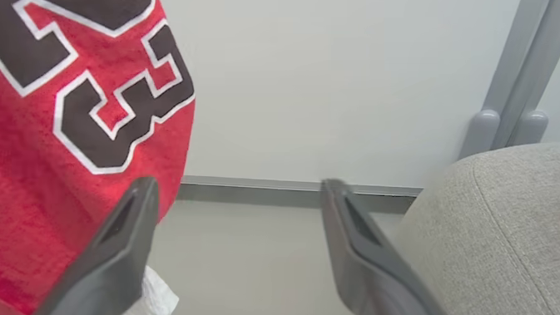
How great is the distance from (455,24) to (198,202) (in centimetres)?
53.4

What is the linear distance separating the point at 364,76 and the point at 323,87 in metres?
0.06

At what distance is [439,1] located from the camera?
1.869ft

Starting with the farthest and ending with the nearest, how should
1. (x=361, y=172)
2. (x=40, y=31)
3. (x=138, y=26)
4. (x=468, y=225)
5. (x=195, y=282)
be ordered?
(x=361, y=172), (x=195, y=282), (x=468, y=225), (x=138, y=26), (x=40, y=31)

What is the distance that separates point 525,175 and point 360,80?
31.7 cm

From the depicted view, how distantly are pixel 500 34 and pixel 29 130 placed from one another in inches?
24.34

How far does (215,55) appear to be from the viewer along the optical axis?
61.1 cm

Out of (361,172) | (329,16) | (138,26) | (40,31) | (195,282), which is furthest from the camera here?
(361,172)

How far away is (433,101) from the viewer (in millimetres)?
655

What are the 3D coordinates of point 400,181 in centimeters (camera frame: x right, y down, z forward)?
(20.7, 4.2, 74.4)

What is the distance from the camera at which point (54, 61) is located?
0.15 meters

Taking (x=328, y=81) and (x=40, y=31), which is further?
(x=328, y=81)

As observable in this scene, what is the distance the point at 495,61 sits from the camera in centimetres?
61.8

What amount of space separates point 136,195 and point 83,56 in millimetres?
93

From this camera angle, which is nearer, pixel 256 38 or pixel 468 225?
pixel 468 225

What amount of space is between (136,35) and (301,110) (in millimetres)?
497

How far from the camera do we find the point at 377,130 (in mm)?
684

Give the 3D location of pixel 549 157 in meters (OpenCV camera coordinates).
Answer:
(0.227, 0.000, 0.374)

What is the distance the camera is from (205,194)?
2.731ft

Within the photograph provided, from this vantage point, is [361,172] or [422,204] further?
[361,172]

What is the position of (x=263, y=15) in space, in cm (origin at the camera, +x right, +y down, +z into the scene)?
(-2.4, -20.1, 57.7)

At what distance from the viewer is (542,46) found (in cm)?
60.7

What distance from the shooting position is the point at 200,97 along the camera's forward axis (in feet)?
2.14
